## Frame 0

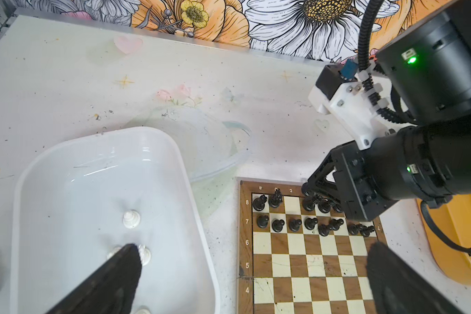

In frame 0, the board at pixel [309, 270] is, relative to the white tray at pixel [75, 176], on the right.
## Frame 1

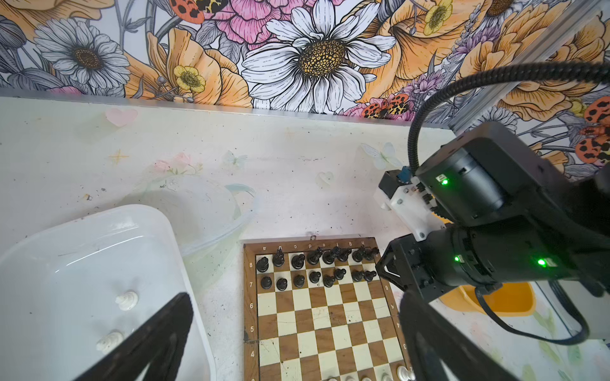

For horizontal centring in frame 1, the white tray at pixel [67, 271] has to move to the right.
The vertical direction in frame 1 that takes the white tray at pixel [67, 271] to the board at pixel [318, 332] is down.
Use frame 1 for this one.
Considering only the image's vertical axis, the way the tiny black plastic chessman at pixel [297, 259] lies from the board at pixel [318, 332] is up.
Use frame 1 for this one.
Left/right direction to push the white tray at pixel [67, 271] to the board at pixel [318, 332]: right.
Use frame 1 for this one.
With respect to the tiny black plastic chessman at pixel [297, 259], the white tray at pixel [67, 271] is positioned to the left in the frame.
